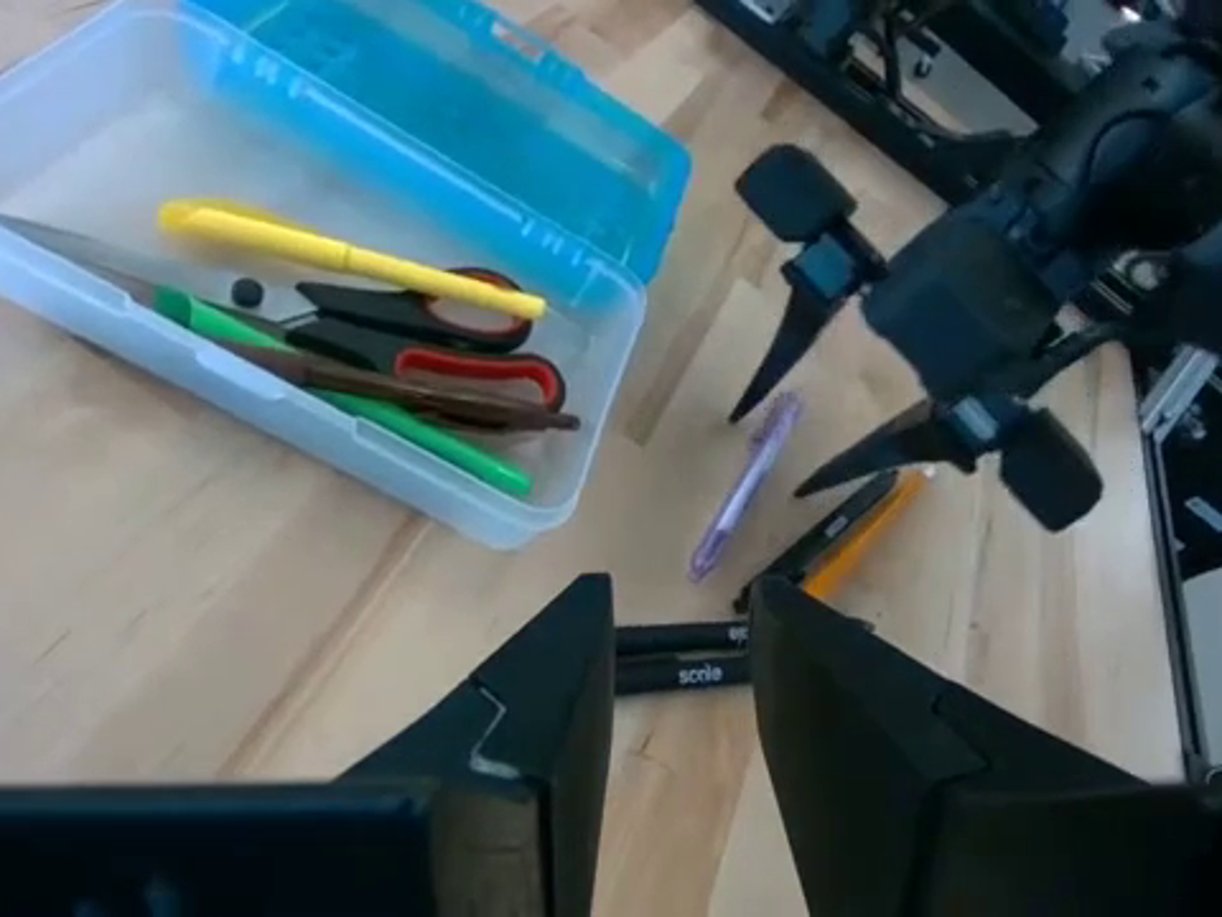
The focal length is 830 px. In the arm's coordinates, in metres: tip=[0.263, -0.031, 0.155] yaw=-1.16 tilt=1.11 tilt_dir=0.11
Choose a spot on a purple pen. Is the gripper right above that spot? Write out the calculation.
Purple pen: at (747, 485)
Going straight down, the gripper lands at: (332, 869)
Gap right in the image: about 0.140 m
Gap up in the image: about 0.168 m
Image right, in the arm's axes = (cos(yaw), sin(yaw)) = (cos(-1.16), sin(-1.16)) = (0.399, -0.917)
Image up, in the arm's axes = (-sin(yaw), cos(yaw)) = (0.917, 0.399)
Move = gap right * image right + gap up * image up = 0.140 * (0.399, -0.917) + 0.168 * (0.917, 0.399) = (0.210, -0.061) m
Target = tip + move = (0.263, -0.031) + (0.210, -0.061) = (0.473, -0.092) m
Length of the move = sqrt(0.210^2 + (-0.061)^2) = 0.219 m
Lined up (within 0.02 m)? 0.219 >= 0.02, so no
